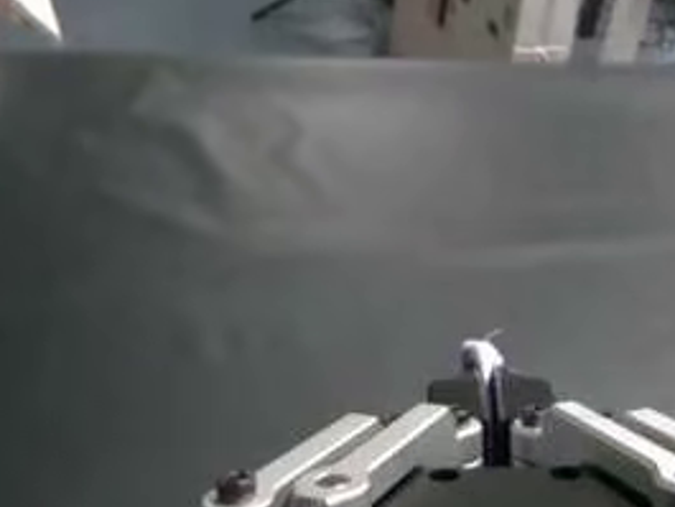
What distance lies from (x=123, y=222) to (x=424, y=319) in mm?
156

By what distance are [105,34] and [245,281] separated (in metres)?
2.026

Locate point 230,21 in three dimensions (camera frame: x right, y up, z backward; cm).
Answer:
(-29.7, 65.7, -239.1)

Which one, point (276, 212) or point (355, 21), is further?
point (355, 21)

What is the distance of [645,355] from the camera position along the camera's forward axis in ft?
1.253

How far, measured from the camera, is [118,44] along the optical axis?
2211 mm

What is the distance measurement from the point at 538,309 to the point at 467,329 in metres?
0.040

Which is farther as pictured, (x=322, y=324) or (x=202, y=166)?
(x=202, y=166)

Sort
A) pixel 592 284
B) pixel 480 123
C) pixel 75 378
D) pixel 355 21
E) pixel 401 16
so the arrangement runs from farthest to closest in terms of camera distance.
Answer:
pixel 355 21 → pixel 401 16 → pixel 480 123 → pixel 592 284 → pixel 75 378

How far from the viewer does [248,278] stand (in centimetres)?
40.3

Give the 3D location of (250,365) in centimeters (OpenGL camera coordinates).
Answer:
(-3.5, -4.6, -36.3)

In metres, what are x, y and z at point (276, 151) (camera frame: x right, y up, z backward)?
(-0.033, 0.058, -0.484)

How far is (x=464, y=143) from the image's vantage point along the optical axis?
1.658 feet

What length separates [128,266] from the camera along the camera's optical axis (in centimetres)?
40.4

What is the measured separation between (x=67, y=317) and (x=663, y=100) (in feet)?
1.377

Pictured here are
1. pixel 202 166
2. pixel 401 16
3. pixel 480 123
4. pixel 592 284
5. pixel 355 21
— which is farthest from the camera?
pixel 355 21

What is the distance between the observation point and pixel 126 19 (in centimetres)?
233.9

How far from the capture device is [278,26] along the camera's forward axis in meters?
2.393

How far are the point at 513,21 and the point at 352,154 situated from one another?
0.987 metres

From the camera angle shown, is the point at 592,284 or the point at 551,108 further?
the point at 551,108

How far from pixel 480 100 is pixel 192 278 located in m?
0.245

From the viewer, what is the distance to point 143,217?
431 millimetres

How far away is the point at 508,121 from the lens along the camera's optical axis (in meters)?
0.531
